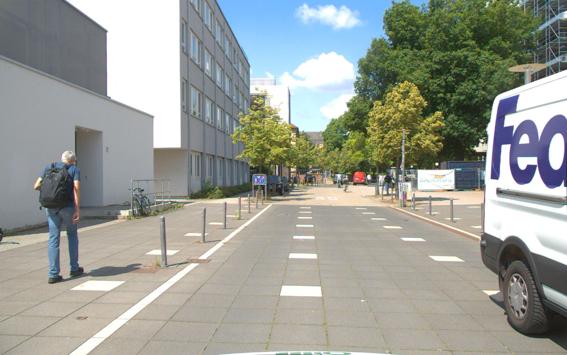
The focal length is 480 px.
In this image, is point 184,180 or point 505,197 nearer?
point 505,197

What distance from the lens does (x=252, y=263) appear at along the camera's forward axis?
339 inches

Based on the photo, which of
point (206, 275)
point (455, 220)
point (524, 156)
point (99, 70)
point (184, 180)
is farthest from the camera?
point (184, 180)

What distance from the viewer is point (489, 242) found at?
571 centimetres

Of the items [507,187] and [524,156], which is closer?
[524,156]

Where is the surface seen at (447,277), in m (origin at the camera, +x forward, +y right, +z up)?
(7.53, 2.52, -1.54)

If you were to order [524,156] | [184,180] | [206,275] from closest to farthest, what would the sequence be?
1. [524,156]
2. [206,275]
3. [184,180]

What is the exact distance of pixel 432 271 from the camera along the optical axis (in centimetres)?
800

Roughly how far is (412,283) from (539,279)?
8.68ft

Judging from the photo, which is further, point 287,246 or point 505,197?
point 287,246

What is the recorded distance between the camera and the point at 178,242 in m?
11.1

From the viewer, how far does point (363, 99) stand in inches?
2170

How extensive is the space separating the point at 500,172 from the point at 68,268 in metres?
5.89

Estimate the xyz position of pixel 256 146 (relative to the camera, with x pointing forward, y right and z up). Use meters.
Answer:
(28.71, -1.92, 1.61)

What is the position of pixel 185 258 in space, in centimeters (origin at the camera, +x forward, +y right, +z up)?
(904, -195, -152)

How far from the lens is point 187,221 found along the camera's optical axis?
16313 mm

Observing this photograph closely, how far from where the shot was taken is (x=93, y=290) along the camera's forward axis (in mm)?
6450

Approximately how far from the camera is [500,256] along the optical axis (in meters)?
5.46

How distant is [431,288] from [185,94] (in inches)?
1052

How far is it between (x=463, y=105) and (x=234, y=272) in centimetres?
4435

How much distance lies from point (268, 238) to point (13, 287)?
21.1 ft

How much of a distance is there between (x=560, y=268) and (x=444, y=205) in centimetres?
2178

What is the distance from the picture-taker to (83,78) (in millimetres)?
20499
